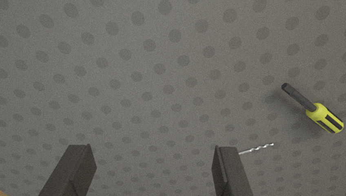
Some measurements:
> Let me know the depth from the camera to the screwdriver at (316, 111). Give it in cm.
20.2 cm
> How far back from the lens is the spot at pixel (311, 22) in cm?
16.9 cm
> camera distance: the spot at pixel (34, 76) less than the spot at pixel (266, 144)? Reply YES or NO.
YES
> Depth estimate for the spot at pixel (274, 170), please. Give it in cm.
27.5 cm
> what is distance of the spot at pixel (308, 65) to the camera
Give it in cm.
19.1 cm
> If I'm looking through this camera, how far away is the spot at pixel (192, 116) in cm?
22.3 cm
